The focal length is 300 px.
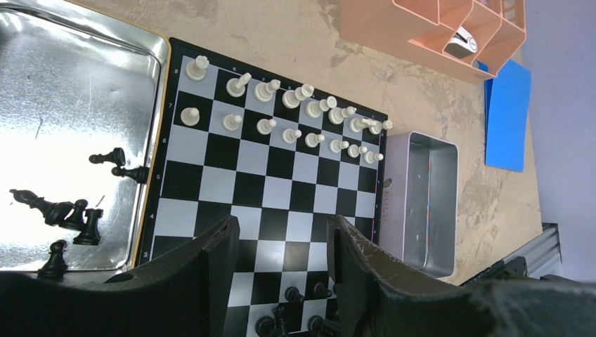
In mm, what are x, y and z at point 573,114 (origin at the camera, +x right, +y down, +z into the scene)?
(606, -128, 668)

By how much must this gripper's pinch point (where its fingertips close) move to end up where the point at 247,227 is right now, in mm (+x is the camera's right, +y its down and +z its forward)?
(-46, 30, 147)

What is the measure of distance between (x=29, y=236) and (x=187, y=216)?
0.108 meters

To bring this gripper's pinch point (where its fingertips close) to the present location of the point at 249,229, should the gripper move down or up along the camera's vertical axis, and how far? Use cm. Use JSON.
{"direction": "down", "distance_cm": 3.2}

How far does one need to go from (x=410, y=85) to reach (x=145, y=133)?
380 millimetres

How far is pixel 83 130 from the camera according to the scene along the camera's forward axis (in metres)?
0.238

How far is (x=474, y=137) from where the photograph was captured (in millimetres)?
557

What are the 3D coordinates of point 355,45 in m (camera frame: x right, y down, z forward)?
(0.071, -0.169, 0.406)

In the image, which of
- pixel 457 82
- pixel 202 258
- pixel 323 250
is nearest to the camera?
pixel 202 258

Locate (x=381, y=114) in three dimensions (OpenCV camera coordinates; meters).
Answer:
(0.106, -0.077, 0.405)

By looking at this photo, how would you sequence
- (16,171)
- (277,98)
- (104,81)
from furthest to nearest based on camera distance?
(277,98), (104,81), (16,171)

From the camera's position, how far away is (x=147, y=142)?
0.847 feet

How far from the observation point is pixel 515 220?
632 millimetres

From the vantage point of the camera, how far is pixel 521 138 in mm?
648

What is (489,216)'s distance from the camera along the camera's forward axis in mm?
574

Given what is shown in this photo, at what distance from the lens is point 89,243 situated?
0.228 meters

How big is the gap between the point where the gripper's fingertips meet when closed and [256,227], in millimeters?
160

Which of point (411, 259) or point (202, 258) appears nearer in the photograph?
point (202, 258)

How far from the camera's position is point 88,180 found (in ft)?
0.780

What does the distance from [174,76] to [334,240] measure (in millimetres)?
219

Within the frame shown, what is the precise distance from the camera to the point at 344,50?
1.298 feet

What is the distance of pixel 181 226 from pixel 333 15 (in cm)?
31.5

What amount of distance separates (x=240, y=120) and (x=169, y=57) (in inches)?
2.93

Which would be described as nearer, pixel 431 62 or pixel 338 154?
pixel 338 154

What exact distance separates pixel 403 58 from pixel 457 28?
7.9cm

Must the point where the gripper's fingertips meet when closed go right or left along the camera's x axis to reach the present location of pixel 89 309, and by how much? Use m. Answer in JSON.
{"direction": "left", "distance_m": 0.024}
